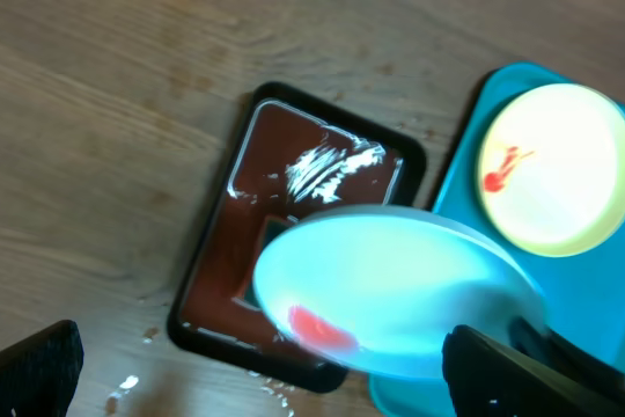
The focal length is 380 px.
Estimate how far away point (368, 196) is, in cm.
40.4
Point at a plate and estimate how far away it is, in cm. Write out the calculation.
Location: (554, 173)
Edges: (554, 85), (554, 256)
Apparent size = 256 − 85 = 171 px
Real size ≈ 19.2 cm
Depth = focal length × real size / apparent size = 380 × 19.2 / 171 = 42.7 cm
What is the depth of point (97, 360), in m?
0.386
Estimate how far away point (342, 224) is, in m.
0.235
